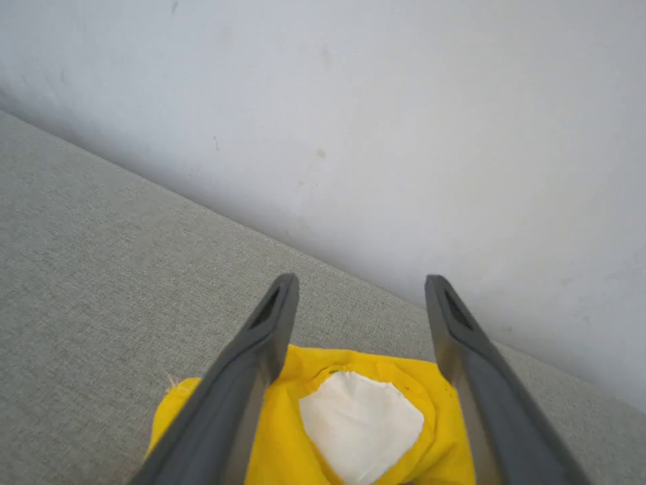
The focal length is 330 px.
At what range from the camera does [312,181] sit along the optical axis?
348 mm

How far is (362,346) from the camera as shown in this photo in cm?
25.8

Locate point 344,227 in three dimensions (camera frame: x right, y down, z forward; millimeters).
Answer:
(24, -17, 371)

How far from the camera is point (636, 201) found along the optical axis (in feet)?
0.712

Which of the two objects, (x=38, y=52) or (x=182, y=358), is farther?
(x=38, y=52)

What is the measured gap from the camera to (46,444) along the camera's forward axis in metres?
0.184

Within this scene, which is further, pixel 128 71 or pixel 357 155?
pixel 128 71

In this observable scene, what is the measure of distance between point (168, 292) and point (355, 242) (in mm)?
196

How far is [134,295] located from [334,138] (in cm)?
20.1

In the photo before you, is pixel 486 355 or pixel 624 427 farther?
pixel 624 427

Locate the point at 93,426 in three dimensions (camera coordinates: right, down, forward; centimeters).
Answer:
(-12.6, 10.1, 19.4)

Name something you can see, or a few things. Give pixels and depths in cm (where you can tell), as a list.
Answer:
- garment (284, 437)
- white wall (470, 135): 24.3 cm

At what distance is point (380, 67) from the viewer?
0.790 feet

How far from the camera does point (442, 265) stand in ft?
1.132

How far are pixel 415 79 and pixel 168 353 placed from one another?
0.834 ft

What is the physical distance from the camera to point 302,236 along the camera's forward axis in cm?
41.5

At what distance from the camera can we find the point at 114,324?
0.775 feet

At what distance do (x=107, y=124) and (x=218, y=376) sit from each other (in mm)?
472
